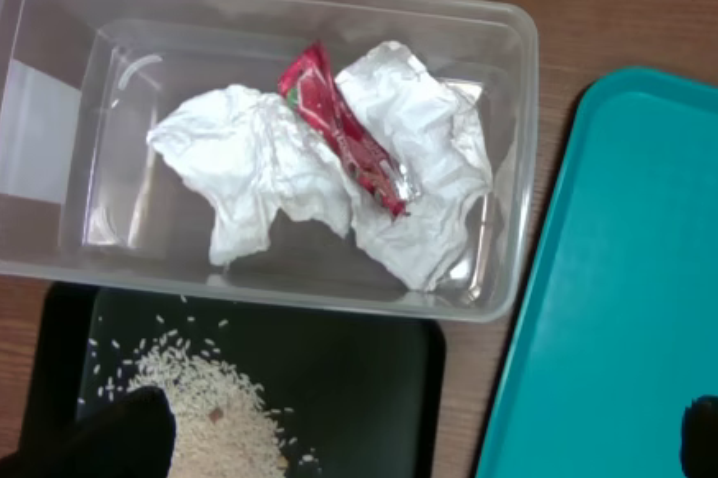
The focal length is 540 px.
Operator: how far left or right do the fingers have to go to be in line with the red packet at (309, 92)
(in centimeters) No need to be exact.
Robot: It's 8cm to the left.
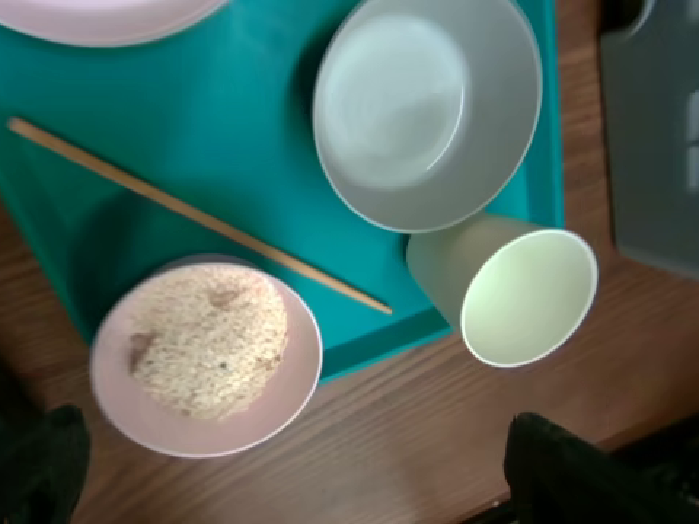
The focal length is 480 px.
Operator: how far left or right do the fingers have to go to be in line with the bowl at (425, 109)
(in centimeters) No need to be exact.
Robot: It's 7cm to the right.
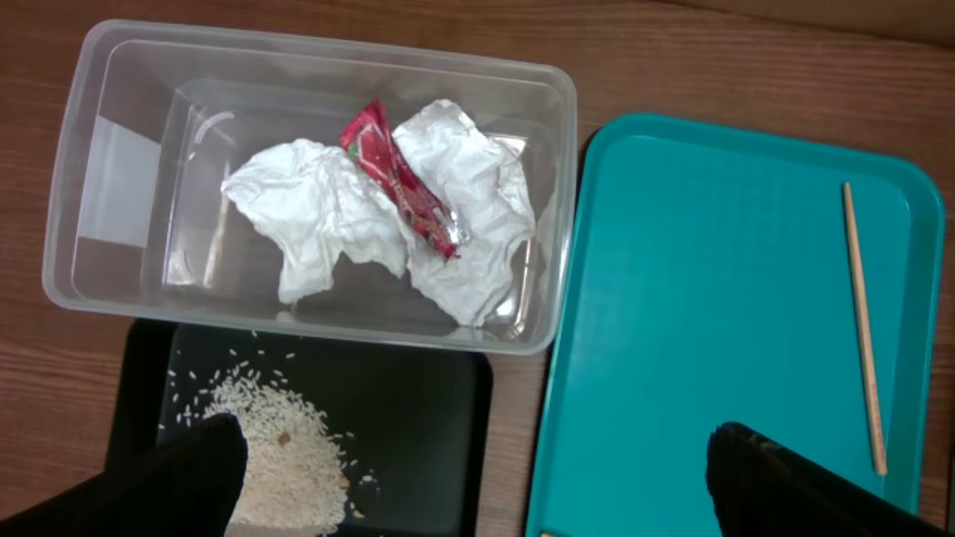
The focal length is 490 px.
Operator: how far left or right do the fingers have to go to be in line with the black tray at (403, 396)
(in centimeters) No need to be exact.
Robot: It's 6cm to the left.
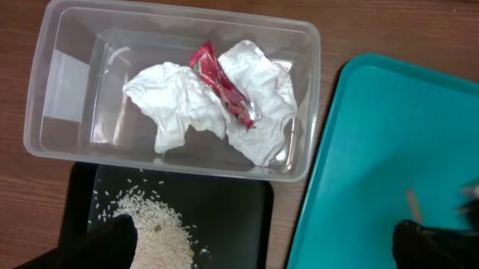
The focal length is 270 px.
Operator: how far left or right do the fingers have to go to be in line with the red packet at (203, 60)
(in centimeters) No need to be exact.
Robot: It's 9cm to the left.
